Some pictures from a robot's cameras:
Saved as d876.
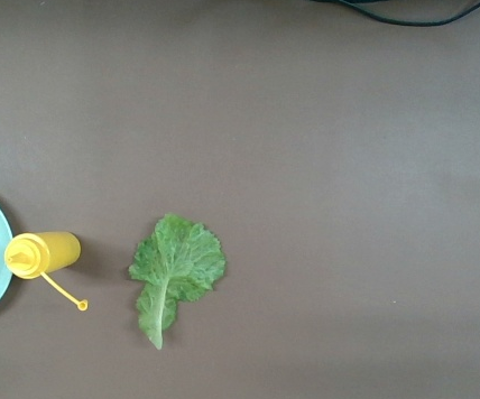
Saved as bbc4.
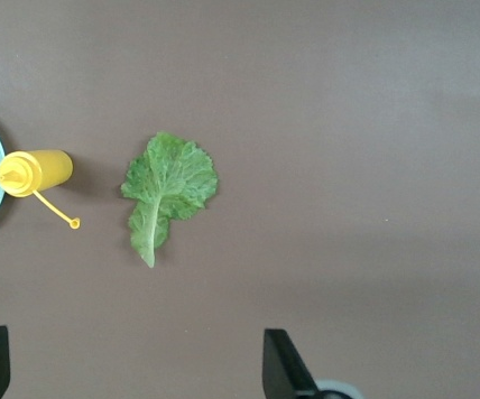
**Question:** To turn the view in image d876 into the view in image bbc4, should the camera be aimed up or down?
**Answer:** down

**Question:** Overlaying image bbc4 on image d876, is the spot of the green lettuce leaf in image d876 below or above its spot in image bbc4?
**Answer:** below

